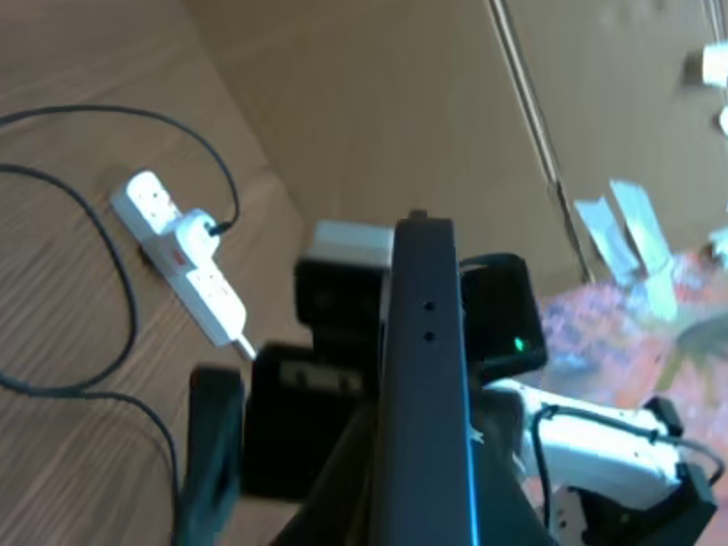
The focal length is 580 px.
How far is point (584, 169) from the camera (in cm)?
99.1
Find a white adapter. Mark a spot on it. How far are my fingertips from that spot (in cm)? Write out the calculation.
Where the fingertips would meet: at (423, 431), depth ≈ 9.5 cm
White adapter: at (171, 233), depth ≈ 57.8 cm
Forward = object depth − fingertip depth = 57.8 − 9.5 = 48.3 cm
Right of the fingertips ≈ -25.7 cm
Down from the fingertips ≈ -2.7 cm
Distance = √(forward² + right² + down²) = √(48.3² + (-25.7)² + (-2.7)²) = 54.8 cm
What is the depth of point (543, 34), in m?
0.885
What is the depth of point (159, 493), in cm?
49.9
